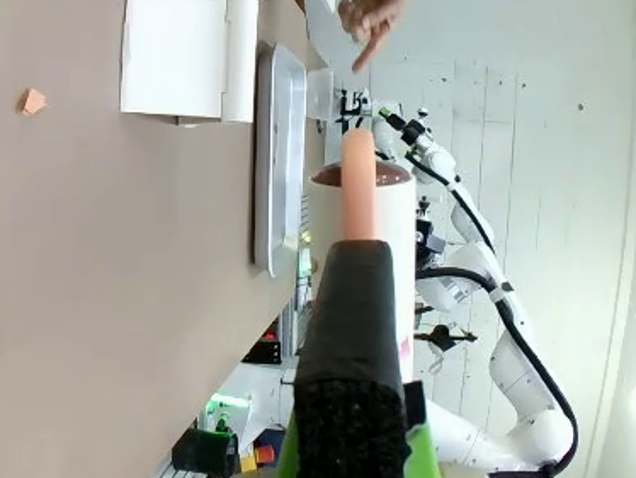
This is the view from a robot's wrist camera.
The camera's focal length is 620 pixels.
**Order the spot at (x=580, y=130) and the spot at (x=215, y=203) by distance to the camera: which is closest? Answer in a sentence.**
The spot at (x=215, y=203) sits closer.

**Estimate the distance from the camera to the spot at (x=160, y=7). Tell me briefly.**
About 449mm from the camera.

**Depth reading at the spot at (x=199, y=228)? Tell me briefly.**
Close to 662mm.

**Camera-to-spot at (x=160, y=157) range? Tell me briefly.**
About 536mm.

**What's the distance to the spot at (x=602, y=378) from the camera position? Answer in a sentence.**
The camera is 3788mm from the spot at (x=602, y=378).

